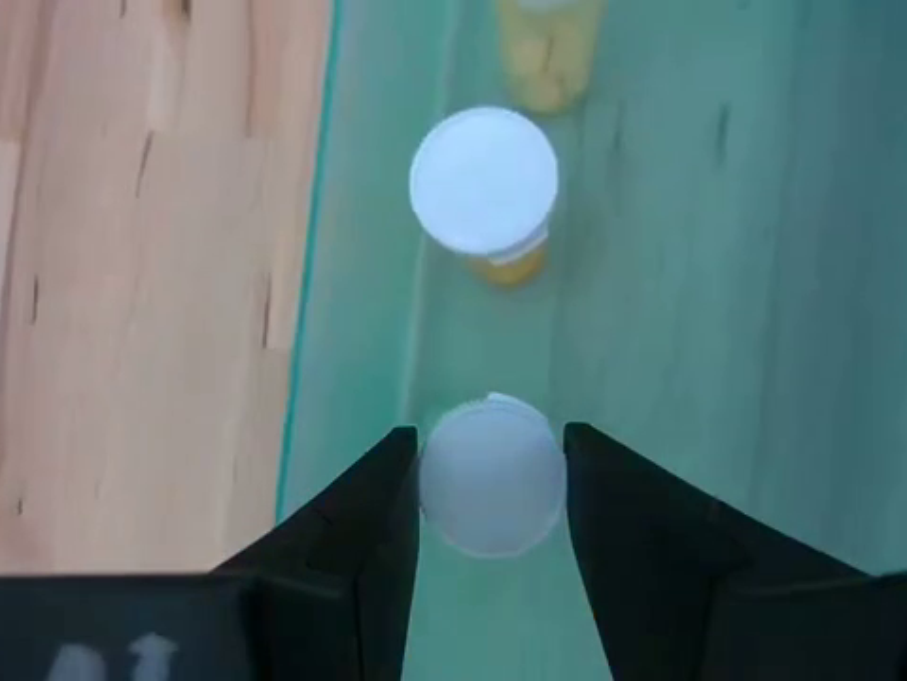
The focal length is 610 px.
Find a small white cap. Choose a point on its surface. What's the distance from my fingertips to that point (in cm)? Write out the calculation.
Where the fingertips would meet: at (489, 454), depth ≈ 11.0 cm
Small white cap: at (484, 167), depth ≈ 10.6 cm
Forward = object depth − fingertip depth = 10.6 − 11.0 = -0.4 cm
Right of the fingertips ≈ -0.1 cm
Down from the fingertips ≈ -5.0 cm
Distance = √(forward² + right² + down²) = √((-0.4)² + (-0.1)² + (-5.0)²) = 5.0 cm
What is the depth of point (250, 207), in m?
0.183
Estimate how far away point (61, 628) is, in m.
0.036
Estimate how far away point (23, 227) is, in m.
0.196
